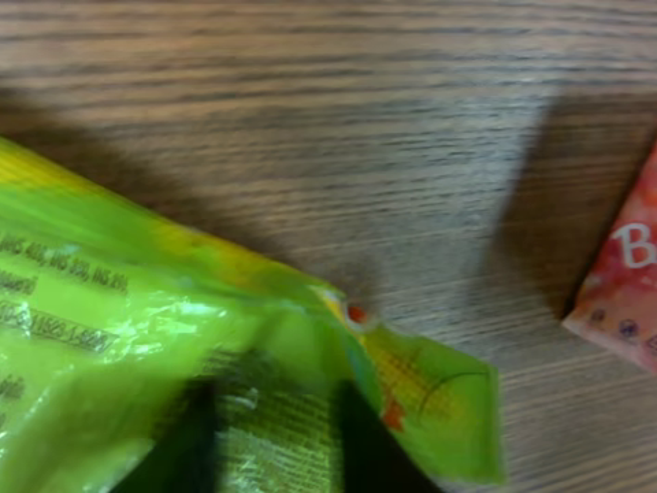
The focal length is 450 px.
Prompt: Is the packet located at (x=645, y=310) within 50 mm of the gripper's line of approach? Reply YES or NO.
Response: NO.

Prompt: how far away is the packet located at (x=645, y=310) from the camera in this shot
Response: 114 mm.

